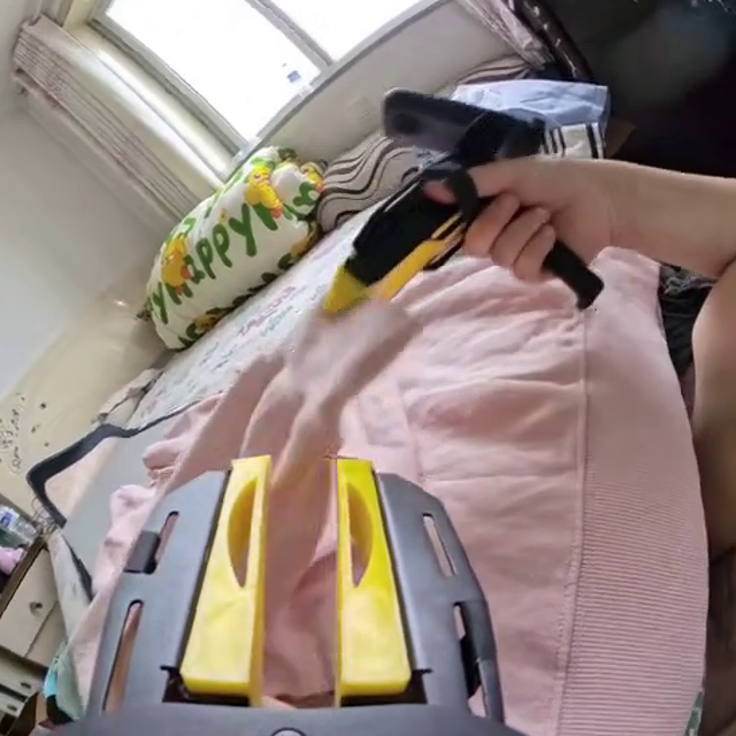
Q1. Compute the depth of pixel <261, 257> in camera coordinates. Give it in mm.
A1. The depth is 1500 millimeters.

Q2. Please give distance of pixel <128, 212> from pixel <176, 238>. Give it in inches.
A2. ~43 inches

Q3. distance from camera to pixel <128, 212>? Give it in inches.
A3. Somewhere near 88 inches.

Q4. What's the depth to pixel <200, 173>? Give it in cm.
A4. Roughly 186 centimeters from the viewpoint.

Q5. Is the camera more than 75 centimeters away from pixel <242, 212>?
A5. Yes.

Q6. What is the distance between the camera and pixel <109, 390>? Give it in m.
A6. Maybe 1.86 meters.

